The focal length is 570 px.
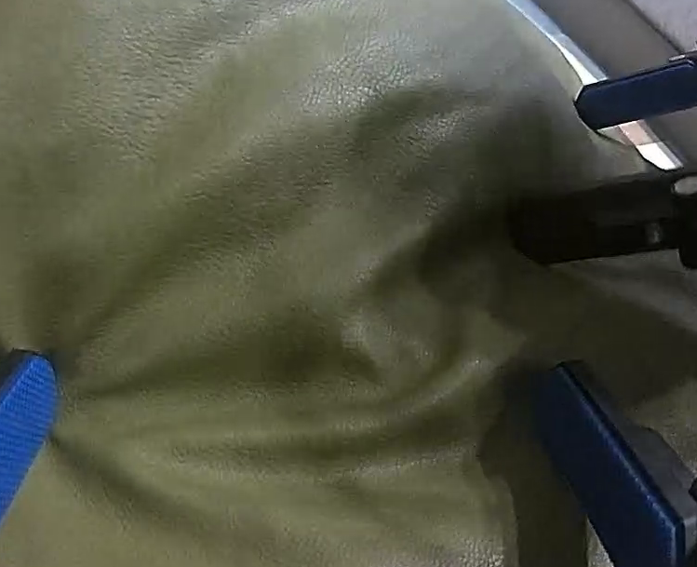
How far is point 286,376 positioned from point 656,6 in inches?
17.20

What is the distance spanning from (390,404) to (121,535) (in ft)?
0.179

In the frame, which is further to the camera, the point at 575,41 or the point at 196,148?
the point at 575,41

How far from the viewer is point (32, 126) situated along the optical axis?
0.091 m

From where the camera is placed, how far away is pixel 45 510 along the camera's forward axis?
3.47 inches

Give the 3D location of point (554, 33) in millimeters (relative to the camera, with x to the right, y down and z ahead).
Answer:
(171, -196, 417)

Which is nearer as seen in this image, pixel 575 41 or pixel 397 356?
pixel 397 356

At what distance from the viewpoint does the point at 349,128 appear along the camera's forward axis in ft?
0.341

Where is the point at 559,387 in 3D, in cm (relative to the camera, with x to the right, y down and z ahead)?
(4.1, 2.1, 10.6)

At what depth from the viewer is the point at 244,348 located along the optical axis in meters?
0.101

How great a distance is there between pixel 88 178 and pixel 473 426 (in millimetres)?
86

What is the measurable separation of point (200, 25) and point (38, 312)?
61mm

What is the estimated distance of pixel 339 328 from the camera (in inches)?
4.11

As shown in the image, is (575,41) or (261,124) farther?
(575,41)

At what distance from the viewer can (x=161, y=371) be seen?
99 millimetres

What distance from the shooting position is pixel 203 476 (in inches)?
3.84

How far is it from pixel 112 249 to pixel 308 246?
0.035m

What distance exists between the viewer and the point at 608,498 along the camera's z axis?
3.35 inches

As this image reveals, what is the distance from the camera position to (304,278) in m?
0.103

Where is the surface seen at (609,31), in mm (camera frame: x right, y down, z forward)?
(220, -198, 408)
